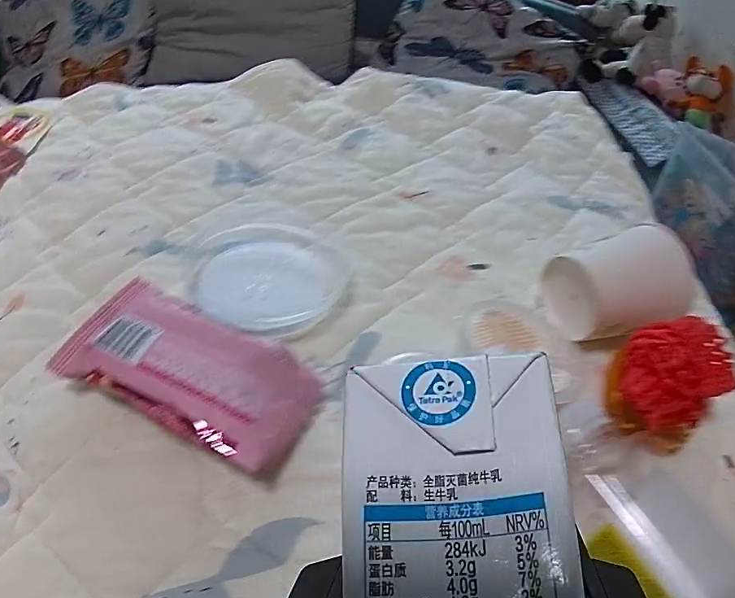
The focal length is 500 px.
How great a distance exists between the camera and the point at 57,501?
0.603 feet

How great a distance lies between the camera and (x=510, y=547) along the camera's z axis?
0.246ft

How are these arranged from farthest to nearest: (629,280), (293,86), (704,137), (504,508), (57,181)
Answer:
(704,137) → (293,86) → (57,181) → (629,280) → (504,508)

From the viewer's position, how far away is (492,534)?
7.7 cm

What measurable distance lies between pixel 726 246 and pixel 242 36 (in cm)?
134.9

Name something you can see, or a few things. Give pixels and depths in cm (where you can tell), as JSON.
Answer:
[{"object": "grey milk carton", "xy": [465, 577], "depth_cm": 7.4}, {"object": "quilt", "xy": [58, 495], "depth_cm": 18.6}, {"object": "clear plastic lid", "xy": [274, 280]}, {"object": "red spiky toy", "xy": [672, 373], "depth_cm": 20.0}, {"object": "tipped white paper cup", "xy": [615, 284], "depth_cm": 25.8}, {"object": "pink packet", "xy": [189, 381], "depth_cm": 20.2}]

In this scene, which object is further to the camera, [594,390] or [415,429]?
[594,390]

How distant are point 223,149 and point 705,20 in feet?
5.243

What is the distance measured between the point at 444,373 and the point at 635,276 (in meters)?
0.218

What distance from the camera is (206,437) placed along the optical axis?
19.2 centimetres

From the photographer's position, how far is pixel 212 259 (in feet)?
0.990

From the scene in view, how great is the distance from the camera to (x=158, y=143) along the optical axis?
399 millimetres

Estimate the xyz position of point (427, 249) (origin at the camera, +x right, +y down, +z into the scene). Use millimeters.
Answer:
(39, -33, 334)

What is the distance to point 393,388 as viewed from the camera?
3.87 inches

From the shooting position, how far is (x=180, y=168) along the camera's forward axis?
0.371 metres

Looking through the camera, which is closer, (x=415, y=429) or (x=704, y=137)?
(x=415, y=429)

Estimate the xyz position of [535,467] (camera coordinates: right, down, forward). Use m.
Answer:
(0.030, 0.030, 0.082)

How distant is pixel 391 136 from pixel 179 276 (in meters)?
0.247
